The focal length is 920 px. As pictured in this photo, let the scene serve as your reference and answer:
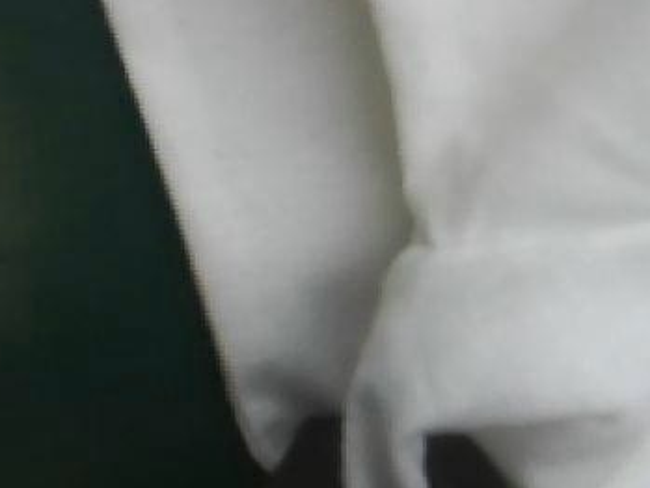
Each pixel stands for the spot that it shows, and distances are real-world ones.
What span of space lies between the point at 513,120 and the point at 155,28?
0.042 meters

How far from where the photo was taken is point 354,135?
0.351ft

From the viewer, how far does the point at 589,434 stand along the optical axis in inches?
4.39

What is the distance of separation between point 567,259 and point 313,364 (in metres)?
0.033

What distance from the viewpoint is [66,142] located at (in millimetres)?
102

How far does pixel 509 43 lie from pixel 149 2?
0.040m

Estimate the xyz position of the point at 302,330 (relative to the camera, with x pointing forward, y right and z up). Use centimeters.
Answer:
(11.1, -0.3, -1.0)

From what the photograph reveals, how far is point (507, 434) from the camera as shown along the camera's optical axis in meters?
0.110

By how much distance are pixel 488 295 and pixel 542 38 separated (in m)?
0.031

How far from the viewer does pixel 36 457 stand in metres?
0.113

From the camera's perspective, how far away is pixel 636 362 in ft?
0.361

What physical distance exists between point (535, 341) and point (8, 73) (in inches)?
2.58

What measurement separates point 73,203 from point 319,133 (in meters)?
0.028

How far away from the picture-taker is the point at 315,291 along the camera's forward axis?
111mm

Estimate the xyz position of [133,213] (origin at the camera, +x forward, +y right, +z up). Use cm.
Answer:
(10.5, -2.2, 0.3)

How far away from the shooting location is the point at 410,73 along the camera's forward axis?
105 mm

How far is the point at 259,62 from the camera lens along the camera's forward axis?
0.341 feet

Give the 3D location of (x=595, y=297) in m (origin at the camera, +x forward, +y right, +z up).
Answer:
(0.109, 0.032, -0.006)
